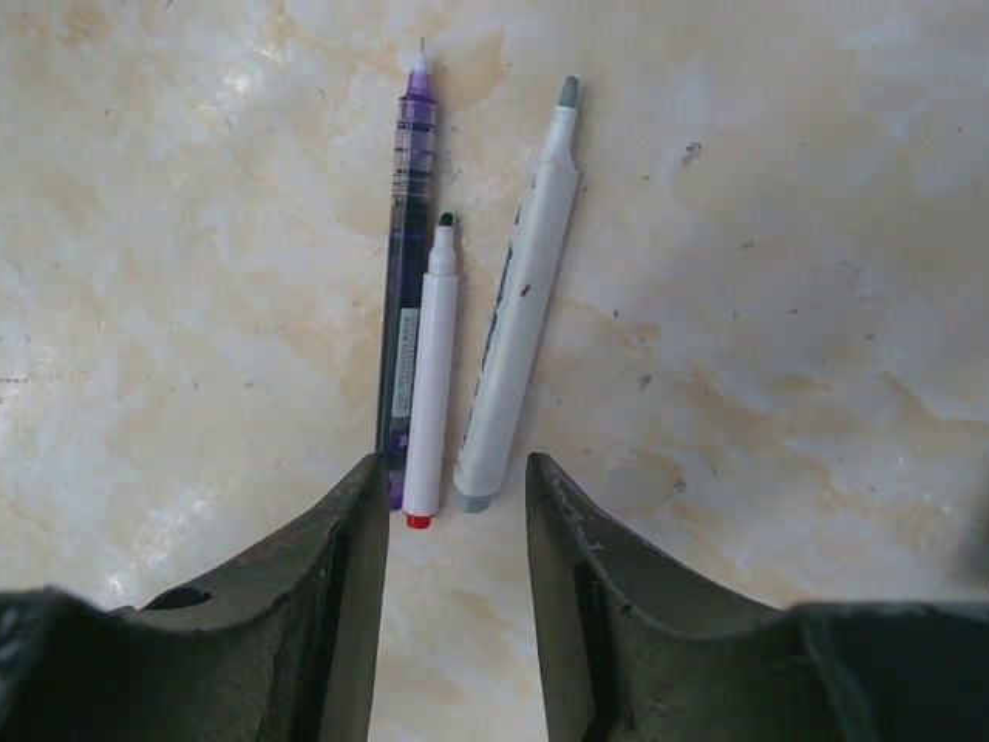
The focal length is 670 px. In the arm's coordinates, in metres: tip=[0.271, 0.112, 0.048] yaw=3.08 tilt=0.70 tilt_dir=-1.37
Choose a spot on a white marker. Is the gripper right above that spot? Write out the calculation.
White marker: at (546, 204)
Where the gripper would land: (481, 435)
Gap right in the picture ≈ 0.015 m
Gap up in the picture ≈ 0.058 m
Picture right, in the arm's axes = (cos(yaw), sin(yaw)) = (cos(3.08), sin(3.08)) = (-0.998, 0.062)
Picture up, in the arm's axes = (-sin(yaw), cos(yaw)) = (-0.062, -0.998)
Move = gap right × picture right + gap up × picture up = 0.015 × (-0.998, 0.062) + 0.058 × (-0.062, -0.998) = (-0.019, -0.057) m
Goal = tip + move = (0.271, 0.112) + (-0.019, -0.057) = (0.252, 0.055) m
Length of the move = √((-0.019)² + (-0.057)²) = 0.060 m
Lined up (within 0.02 m)? 0.060 ≥ 0.02, so no
